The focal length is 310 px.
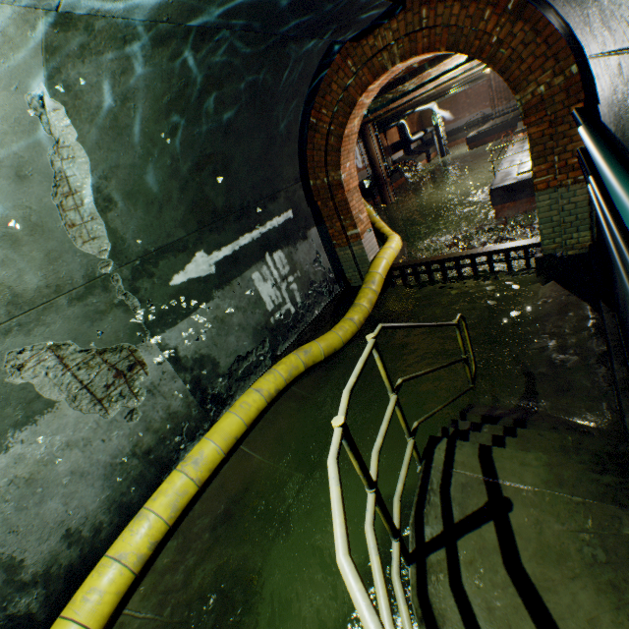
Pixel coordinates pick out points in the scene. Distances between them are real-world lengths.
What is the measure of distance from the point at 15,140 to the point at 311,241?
4833 millimetres

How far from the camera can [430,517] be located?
217 cm

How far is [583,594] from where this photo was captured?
1.59m

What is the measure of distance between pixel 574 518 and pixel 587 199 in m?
4.68

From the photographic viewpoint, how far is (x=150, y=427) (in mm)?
3947

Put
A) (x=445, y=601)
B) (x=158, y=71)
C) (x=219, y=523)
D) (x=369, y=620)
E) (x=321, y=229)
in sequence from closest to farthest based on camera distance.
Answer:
(x=369, y=620)
(x=445, y=601)
(x=158, y=71)
(x=219, y=523)
(x=321, y=229)

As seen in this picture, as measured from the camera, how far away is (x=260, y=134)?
4988 millimetres

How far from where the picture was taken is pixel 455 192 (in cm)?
3575

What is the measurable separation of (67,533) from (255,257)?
4188mm

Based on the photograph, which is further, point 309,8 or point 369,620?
point 309,8

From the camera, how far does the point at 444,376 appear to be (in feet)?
15.3

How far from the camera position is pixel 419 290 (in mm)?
7246

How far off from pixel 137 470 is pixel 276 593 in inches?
81.5

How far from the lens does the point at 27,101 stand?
2.37 m

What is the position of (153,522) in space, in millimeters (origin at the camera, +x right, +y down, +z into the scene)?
(-1746, 2259, 3418)

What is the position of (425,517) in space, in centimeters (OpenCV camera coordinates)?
(77, 141, 218)

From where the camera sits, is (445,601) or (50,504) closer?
(445,601)

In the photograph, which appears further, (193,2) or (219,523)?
(219,523)

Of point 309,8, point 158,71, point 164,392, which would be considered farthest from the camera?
point 164,392

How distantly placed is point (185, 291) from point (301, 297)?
2498mm

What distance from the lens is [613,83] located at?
1.80m

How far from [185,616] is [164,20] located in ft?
17.2

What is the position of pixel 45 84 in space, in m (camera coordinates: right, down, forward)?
(-2.03, -1.74, 2.38)
